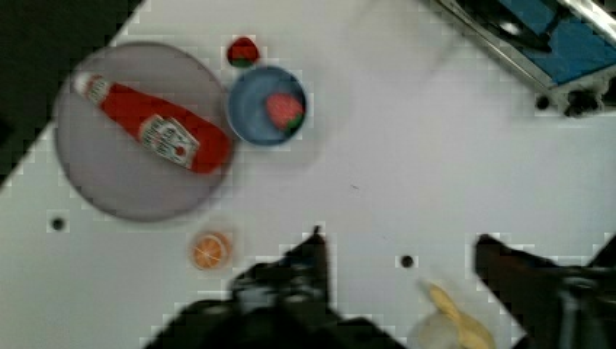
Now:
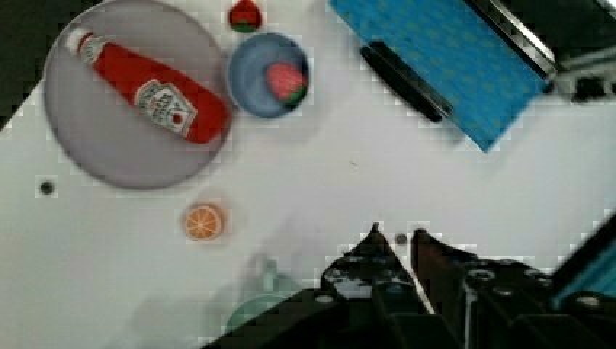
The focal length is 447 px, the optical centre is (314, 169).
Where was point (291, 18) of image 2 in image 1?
[287, 50]
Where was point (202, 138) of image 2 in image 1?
[204, 170]
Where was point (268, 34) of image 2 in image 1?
[267, 68]
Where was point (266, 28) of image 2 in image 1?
[266, 62]
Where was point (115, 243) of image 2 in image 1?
[126, 274]
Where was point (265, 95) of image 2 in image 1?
[264, 126]
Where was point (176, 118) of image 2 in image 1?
[179, 150]
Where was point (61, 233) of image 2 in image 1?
[73, 267]
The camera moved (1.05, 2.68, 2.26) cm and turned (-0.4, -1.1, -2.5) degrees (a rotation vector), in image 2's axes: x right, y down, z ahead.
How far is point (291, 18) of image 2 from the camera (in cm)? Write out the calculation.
Same point in image 1: (287, 50)
Lens distortion: small
Corrected for the turn = (287, 50) rotated by (0.4, 1.1, 2.5) degrees = (301, 46)
Parallax in y = 46 - 18 = 28 px
Pixels from centre = 46 - 169 = -123 px
Depth = (focal length * move down - pixels from centre * move ahead) / parallax = (447 * 2.68 - (-123) * 2.26) / 28 = (1197.96 - (-277.98)) / 28 = 1475.94 / 28 = 52.7 cm
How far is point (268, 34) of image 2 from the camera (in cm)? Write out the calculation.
Same point in image 1: (267, 68)
Lens distortion: small
Corrected for the turn = (267, 68) rotated by (0.4, 1.1, 2.5) degrees = (280, 63)
Parallax in y = 63 - 34 = 29 px
Pixels from centre = 63 - 169 = -106 px
Depth = (focal length * move down - pixels from centre * move ahead) / parallax = (447 * 2.68 - (-106) * 2.26) / 29 = (1197.96 - (-239.56)) / 29 = 1437.52 / 29 = 49.6 cm
